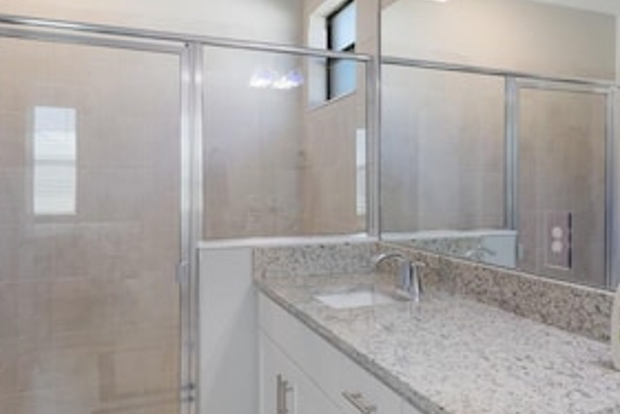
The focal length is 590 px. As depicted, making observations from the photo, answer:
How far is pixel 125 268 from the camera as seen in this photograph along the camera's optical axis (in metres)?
2.78

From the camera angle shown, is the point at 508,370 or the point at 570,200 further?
the point at 570,200

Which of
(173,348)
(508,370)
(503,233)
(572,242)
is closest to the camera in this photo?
(508,370)

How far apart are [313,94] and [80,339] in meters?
1.48

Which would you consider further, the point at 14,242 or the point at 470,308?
the point at 14,242

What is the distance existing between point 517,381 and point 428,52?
148 cm

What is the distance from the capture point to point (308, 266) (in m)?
2.48

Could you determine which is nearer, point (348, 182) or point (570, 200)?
point (570, 200)

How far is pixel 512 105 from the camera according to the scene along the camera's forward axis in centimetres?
182

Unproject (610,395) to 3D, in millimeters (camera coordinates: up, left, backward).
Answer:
(-330, -522, -955)

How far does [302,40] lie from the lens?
3.54 meters

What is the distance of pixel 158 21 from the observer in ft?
11.0

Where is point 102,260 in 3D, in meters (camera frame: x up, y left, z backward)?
(-0.22, 0.83, -2.79)

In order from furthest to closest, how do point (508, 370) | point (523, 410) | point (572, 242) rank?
point (572, 242)
point (508, 370)
point (523, 410)

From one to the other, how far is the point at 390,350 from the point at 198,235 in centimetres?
134

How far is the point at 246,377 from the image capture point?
2.47 metres

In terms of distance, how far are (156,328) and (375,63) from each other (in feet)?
4.76

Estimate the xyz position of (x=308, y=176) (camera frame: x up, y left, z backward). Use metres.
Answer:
(0.14, -0.02, -2.74)

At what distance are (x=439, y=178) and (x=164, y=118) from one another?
115 centimetres

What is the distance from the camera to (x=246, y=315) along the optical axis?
2.45 meters

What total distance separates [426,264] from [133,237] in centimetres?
127

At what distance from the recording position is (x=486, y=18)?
6.14 ft

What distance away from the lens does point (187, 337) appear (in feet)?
8.20
